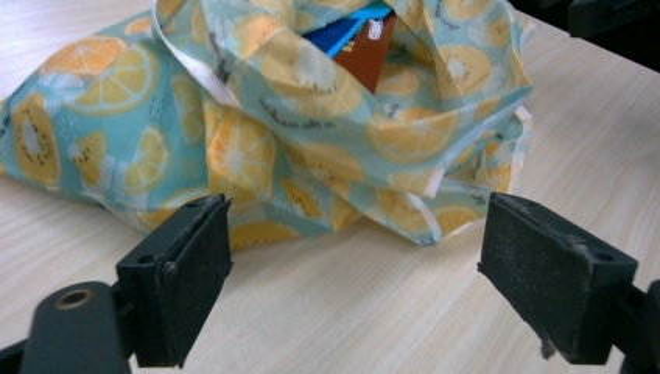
i need the depth for the point at column 351, row 310
(in centimetres) A rough figure will do. The camera is 18 centimeters from the point at column 351, row 310.
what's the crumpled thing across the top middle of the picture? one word bag
What distance separates the surface at column 196, row 25 from the camera? (in centimetres) A rough figure will do. 15 centimeters from the camera.
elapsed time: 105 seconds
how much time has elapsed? 105 seconds have elapsed.
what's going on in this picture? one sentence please a teal cloth bag with a yellow and orange fruit print lies crumpled on a light wooden surface, with some blue and brown items showing in its opening and two black gripper fingers in front.
what depth is the fruit-print cloth bag at column 257, row 133 at
(in centimetres) A rough figure will do. Estimated at 15 centimeters.
Roughly how far is the fruit-print cloth bag at column 257, row 133 from the surface at column 449, row 47 in the actual scene? (in centimetres) A rough figure will do. Around 18 centimeters, point to point.
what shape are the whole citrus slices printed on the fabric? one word round
